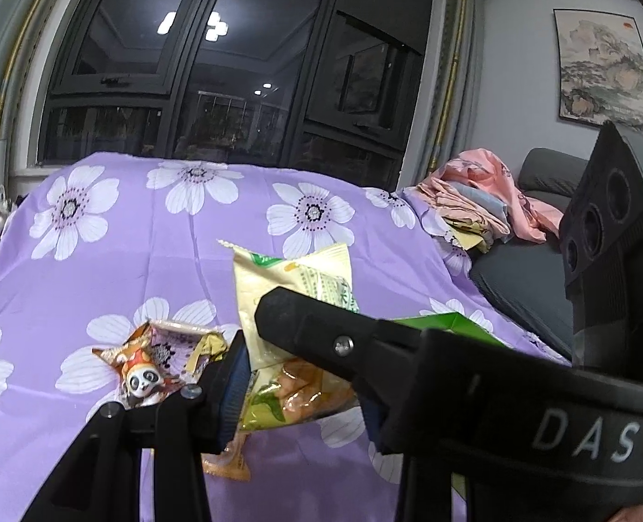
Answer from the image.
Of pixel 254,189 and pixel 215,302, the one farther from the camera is pixel 254,189.
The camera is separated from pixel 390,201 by 32.1 inches.
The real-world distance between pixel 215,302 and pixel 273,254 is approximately 8.4 inches.
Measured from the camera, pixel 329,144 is 54.1 inches away.
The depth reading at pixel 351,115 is 52.0 inches.
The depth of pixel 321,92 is 47.1 inches.
